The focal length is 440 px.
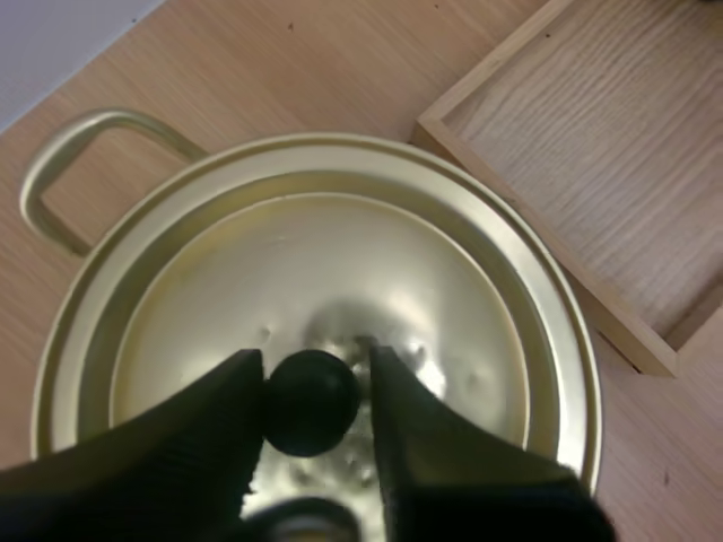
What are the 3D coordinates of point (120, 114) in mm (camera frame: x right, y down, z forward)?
(-127, -79, 221)

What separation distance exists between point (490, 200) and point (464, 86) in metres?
0.086

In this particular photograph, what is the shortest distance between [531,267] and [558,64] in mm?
139

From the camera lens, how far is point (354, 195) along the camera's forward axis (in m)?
0.144

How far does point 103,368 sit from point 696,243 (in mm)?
255

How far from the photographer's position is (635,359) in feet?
0.670

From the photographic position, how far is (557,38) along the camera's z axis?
22.2cm

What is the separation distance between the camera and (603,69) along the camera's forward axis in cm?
22.1

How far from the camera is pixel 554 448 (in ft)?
0.441

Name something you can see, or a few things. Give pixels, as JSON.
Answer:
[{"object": "knob", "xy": [311, 404]}]

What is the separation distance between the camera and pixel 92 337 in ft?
0.431

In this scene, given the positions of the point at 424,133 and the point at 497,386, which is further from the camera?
the point at 424,133

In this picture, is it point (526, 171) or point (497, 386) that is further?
point (526, 171)

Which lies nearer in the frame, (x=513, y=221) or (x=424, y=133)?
(x=513, y=221)

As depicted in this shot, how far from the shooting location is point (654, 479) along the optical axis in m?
0.203

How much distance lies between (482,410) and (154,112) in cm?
20.9

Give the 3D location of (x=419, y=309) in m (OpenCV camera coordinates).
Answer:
(0.016, 0.013, 0.142)

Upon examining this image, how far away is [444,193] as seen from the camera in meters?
0.141
